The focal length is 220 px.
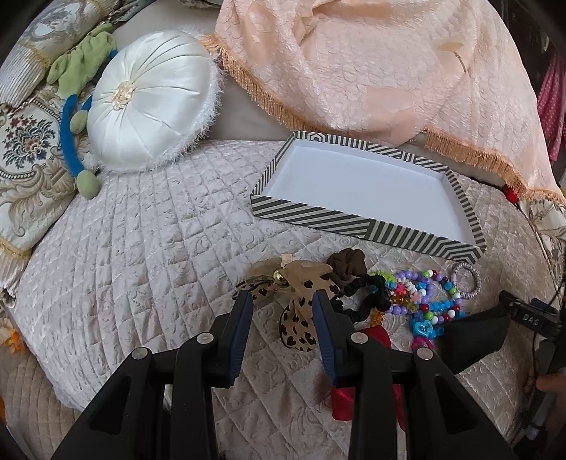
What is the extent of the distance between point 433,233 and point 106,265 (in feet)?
1.54

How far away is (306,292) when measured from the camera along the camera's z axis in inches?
6.12

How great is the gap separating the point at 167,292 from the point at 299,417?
0.598ft

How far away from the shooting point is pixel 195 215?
11.88 inches

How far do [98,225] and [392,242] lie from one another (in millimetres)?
467

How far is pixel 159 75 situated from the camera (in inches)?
12.47

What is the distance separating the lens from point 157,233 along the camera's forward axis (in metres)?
0.28

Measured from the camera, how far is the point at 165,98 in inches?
13.13

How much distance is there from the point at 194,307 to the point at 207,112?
0.36 meters

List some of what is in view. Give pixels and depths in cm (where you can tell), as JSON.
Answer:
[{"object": "striped tray", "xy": [355, 219], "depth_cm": 24.1}, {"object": "colourful bead bracelets", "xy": [423, 298]}, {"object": "brown scrunchie", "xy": [348, 262], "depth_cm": 20.4}, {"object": "round white satin cushion", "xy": [150, 102], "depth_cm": 33.1}, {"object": "peach fringed cloth", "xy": [373, 58], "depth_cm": 33.4}, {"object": "black scrunchie", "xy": [369, 291], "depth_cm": 20.1}]

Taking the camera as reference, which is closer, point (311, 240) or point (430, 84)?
point (311, 240)

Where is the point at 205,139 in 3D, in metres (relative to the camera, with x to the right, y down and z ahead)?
(-0.203, -0.239, 0.527)

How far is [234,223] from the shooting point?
288 millimetres

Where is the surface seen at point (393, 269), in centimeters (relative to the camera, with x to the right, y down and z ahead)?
(12.9, 4.5, 23.4)

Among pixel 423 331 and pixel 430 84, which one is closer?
pixel 423 331

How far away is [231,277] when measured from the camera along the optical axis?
229 millimetres

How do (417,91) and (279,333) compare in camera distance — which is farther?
(417,91)

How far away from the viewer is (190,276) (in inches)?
8.98
